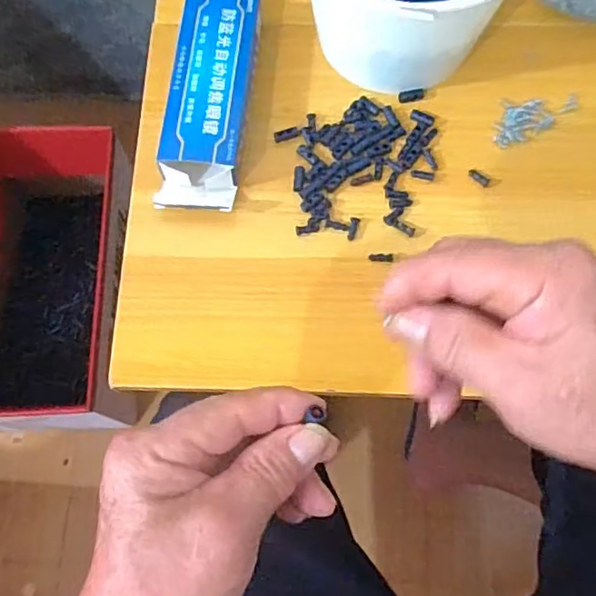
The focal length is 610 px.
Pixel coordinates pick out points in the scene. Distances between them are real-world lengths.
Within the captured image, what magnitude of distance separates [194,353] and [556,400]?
255 mm

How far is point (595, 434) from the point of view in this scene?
8.59 inches

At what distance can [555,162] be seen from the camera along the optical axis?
0.446 meters

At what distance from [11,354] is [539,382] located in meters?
0.821

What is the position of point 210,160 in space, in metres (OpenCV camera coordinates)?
(-0.061, -0.096, 0.421)

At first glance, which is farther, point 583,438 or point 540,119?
point 540,119

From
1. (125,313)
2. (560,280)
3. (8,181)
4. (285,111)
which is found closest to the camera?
(560,280)

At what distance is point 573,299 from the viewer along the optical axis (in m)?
0.217

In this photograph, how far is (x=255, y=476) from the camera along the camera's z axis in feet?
0.777

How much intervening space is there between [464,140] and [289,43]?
164 mm

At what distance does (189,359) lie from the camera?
0.415m

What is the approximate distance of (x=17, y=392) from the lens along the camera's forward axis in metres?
0.870

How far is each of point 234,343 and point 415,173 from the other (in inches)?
7.11

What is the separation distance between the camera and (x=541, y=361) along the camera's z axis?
0.731 feet

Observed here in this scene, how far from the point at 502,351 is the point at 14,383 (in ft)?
2.652

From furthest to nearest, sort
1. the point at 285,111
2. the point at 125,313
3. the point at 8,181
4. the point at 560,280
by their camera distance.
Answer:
1. the point at 8,181
2. the point at 285,111
3. the point at 125,313
4. the point at 560,280

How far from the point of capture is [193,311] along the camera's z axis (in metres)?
0.419

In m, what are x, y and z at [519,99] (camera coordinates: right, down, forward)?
(0.168, -0.151, 0.463)

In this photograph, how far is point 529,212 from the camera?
438 millimetres

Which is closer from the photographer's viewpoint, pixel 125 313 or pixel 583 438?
pixel 583 438

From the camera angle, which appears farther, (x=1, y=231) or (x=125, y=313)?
(x=1, y=231)

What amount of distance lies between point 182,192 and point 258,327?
11.2cm

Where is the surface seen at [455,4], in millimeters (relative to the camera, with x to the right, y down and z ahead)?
(97, -181, 372)
